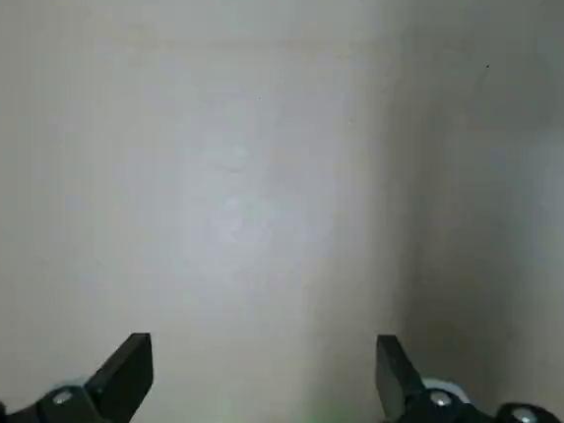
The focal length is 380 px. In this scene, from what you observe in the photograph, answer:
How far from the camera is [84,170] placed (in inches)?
22.75

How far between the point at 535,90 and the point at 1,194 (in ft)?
2.596

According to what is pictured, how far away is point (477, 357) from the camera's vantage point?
0.593 metres

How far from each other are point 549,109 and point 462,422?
546 mm

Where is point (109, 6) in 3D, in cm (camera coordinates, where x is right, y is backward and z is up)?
(-23.3, -51.8, 27.7)

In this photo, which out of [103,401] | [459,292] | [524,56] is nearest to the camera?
[103,401]

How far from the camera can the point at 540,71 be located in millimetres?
487

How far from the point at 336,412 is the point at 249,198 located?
1.301 feet

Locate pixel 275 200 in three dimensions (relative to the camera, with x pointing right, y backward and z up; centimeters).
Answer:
(-1.0, -56.2, 1.7)

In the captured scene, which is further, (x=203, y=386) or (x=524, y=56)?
(x=203, y=386)

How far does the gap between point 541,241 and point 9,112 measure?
801 millimetres

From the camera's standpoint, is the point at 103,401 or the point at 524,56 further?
the point at 524,56

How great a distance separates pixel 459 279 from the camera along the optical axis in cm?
56.6

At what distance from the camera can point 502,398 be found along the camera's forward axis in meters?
0.607

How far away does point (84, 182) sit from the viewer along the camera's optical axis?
1.912 feet

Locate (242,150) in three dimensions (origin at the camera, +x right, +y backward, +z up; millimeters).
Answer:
(-56, -549, 88)

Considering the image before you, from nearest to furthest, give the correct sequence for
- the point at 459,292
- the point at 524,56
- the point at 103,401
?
the point at 103,401
the point at 524,56
the point at 459,292

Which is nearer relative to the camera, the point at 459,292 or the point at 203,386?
the point at 459,292

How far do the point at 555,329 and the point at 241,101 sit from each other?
1.904ft

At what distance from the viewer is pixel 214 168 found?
55.9 cm

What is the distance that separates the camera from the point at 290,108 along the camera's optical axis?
1.733ft

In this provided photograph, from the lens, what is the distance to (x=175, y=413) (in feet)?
2.211

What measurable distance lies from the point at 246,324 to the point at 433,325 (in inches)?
11.61
